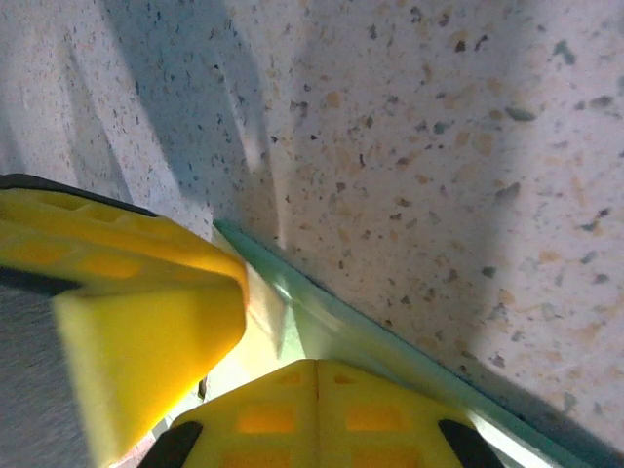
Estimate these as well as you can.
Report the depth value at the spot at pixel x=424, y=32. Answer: 0.063 meters.
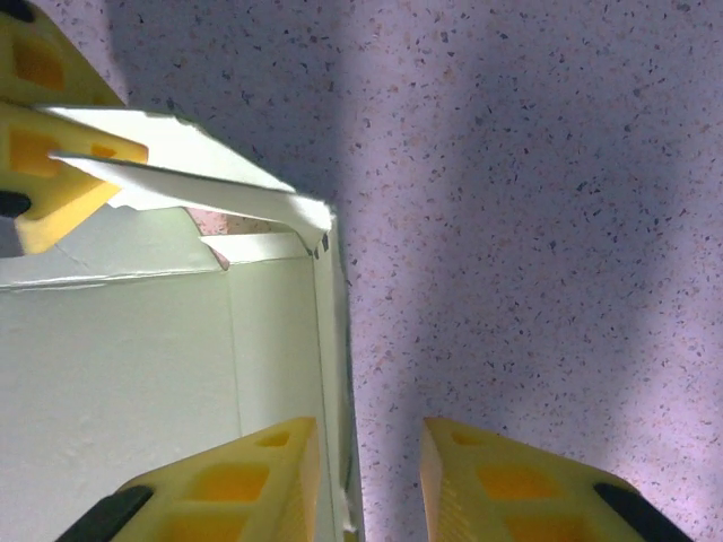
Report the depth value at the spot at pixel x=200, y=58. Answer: 0.185 meters.
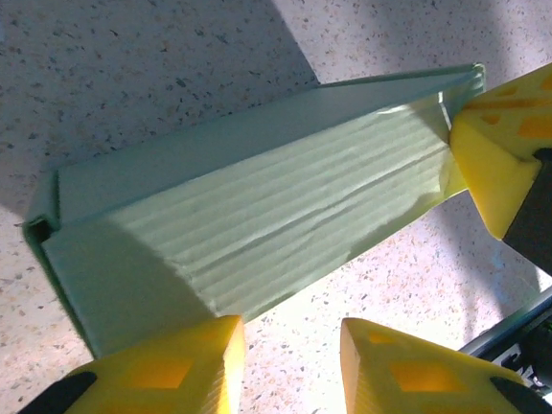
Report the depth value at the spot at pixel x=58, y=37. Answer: 0.154 meters.
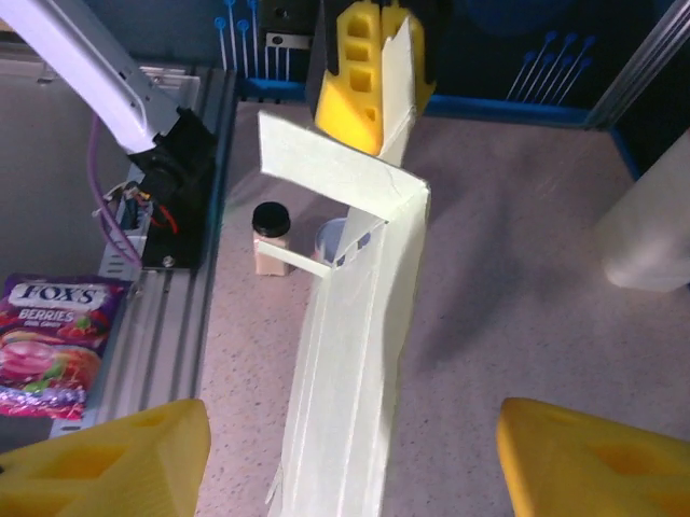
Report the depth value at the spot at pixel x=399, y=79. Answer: 0.166 meters.
